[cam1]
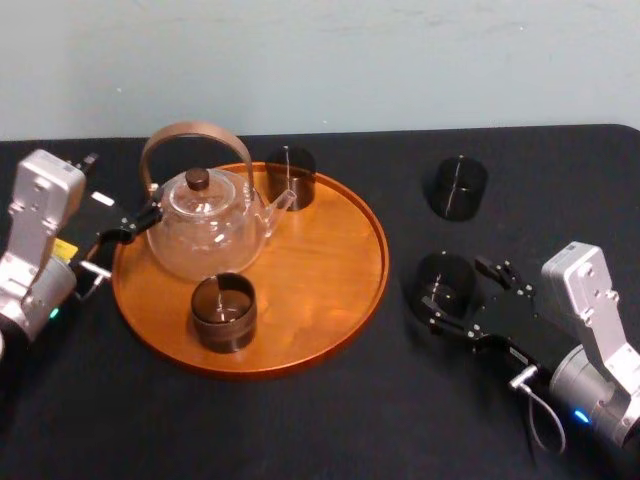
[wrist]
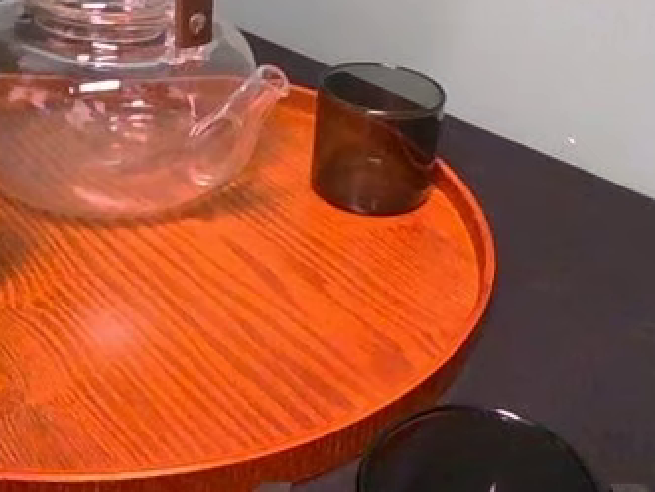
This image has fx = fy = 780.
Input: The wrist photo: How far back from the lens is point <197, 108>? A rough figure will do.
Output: The estimated depth of point <197, 108> from the camera is 0.36 metres.
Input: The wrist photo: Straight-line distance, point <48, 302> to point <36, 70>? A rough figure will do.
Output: Point <48, 302> and point <36, 70> are 0.10 metres apart.
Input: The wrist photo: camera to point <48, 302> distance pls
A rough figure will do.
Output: Point <48, 302> sits 0.33 metres from the camera.
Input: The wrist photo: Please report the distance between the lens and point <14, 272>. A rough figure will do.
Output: The distance from the camera to point <14, 272> is 0.34 metres.
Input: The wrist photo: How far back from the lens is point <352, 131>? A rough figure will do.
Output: The camera is separated from point <352, 131> by 0.39 metres.
